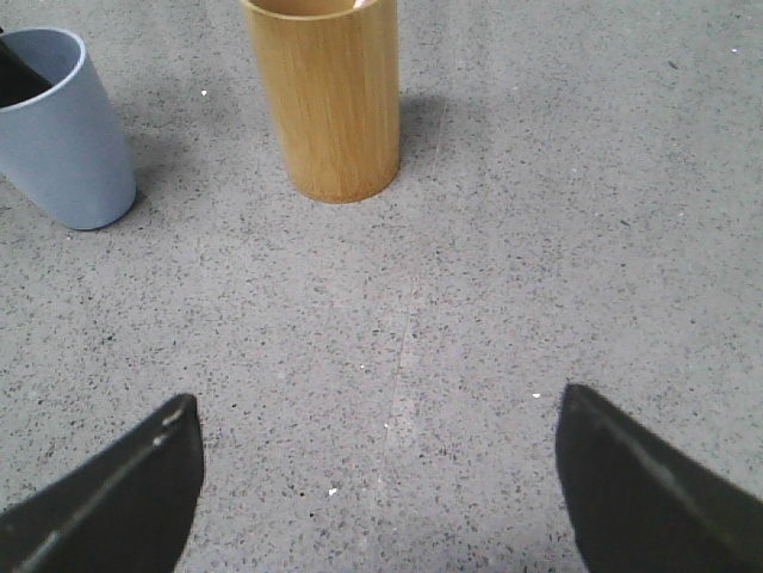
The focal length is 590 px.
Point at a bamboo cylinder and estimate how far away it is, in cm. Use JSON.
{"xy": [327, 53], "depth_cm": 29.6}
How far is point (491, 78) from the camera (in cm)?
46.1
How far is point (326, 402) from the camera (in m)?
0.30
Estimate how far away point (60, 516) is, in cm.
7.2
